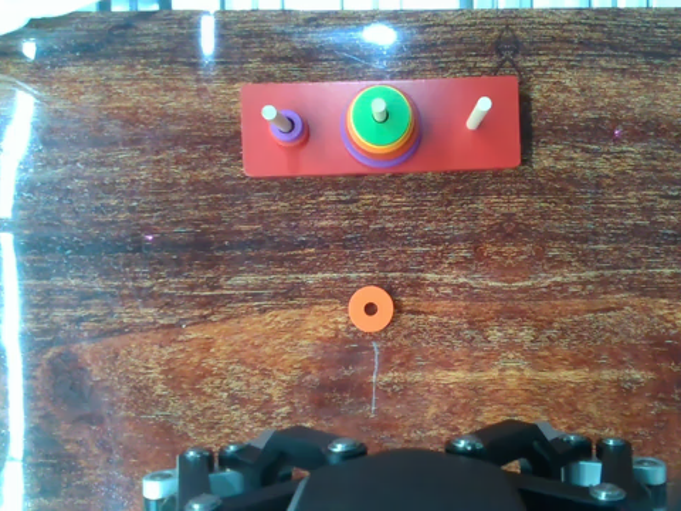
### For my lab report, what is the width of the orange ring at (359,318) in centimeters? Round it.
Roughly 3 centimeters.

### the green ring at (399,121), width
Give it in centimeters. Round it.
Roughly 3 centimeters.

